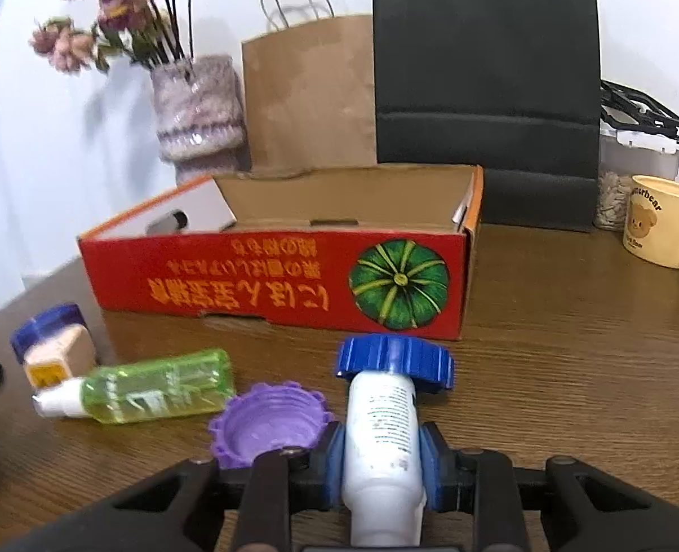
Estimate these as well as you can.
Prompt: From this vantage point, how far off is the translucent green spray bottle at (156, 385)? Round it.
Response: Approx. 19 centimeters.

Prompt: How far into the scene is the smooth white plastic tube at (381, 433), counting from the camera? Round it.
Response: Approx. 12 centimeters.

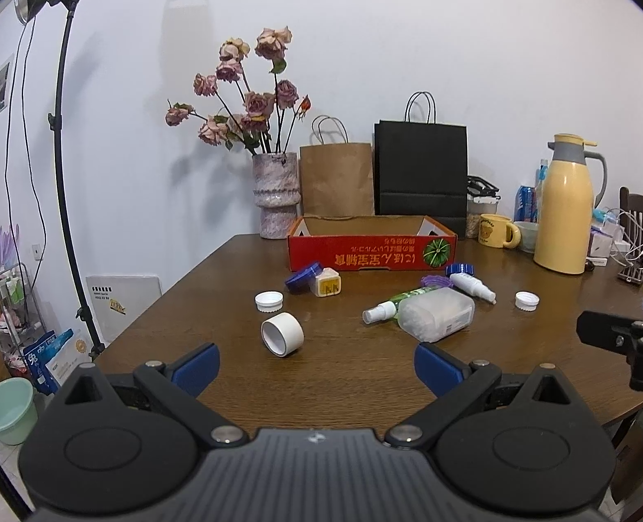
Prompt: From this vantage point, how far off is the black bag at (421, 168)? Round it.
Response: Approx. 77 centimeters.

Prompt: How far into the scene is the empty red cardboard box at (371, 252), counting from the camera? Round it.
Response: Approx. 57 centimeters.

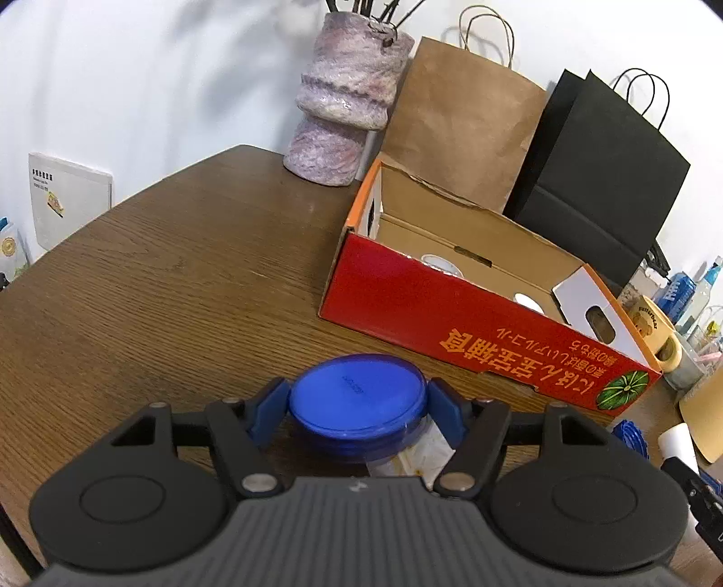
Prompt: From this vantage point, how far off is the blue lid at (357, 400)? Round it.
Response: Approx. 14 centimeters.

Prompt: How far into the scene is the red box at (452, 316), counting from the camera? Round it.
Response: Approx. 22 centimeters.

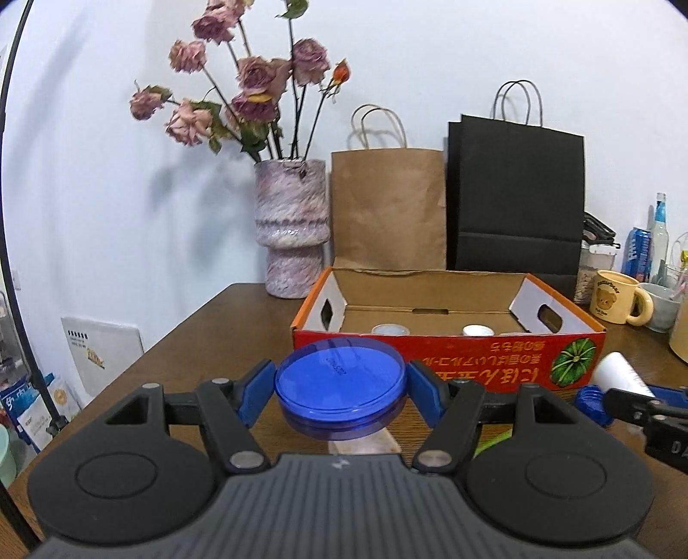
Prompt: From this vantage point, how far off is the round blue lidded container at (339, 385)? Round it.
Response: Approx. 13 centimeters.

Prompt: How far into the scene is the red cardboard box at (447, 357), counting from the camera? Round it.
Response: Approx. 27 centimeters.

